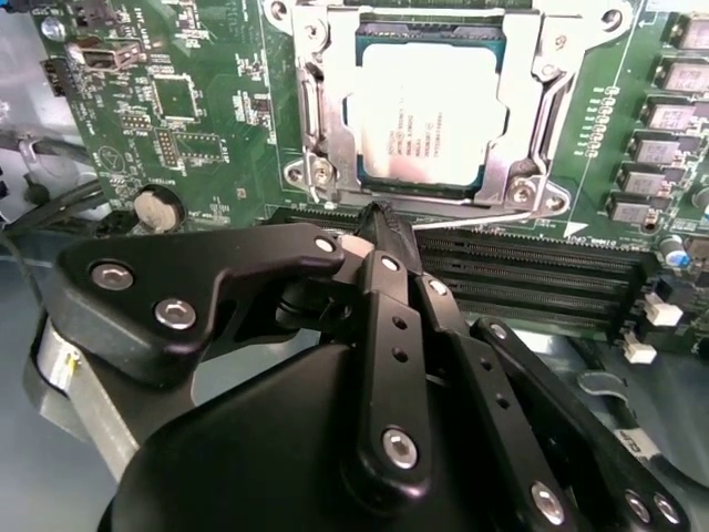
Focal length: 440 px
Input: How far does the spot at (221, 135) lie from the point of view of this shot? Answer in a sentence.
Output: Looking through the camera, the spot at (221, 135) is about 16.9 centimeters away.
Input: Kindly provide the distance between the green motherboard near (189, 100) and the cpu near (427, 111). Reply in plain English.
Output: Straight-line distance, the green motherboard near (189, 100) to the cpu near (427, 111): 8.9 centimeters.
Input: Depth of the green motherboard near (189, 100) from the viewer? Answer in a sentence.
Output: The green motherboard near (189, 100) has a depth from the camera of 16.3 centimeters.
Input: Camera distance of the cpu near (427, 111)? Answer in a sentence.
Output: From where the picture was taken, the cpu near (427, 111) is about 13.6 centimeters away.
Input: Find the depth of the spot at (264, 69). Answer in a sentence.
Output: The spot at (264, 69) sits 14.9 centimeters from the camera.
